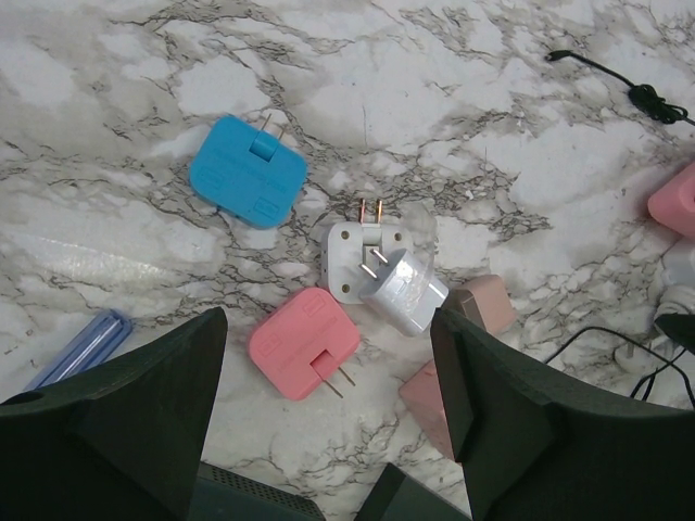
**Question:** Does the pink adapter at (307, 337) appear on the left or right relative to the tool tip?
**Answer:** left

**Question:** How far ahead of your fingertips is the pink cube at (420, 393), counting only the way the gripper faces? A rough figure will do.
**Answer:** ~40mm

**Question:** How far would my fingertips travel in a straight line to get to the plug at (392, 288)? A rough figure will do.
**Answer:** ~123mm

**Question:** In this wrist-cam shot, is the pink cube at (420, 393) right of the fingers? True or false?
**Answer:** true

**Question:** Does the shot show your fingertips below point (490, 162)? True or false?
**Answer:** true

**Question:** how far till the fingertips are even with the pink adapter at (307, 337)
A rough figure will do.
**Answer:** ~60mm

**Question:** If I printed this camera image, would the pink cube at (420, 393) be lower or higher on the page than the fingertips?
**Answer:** lower

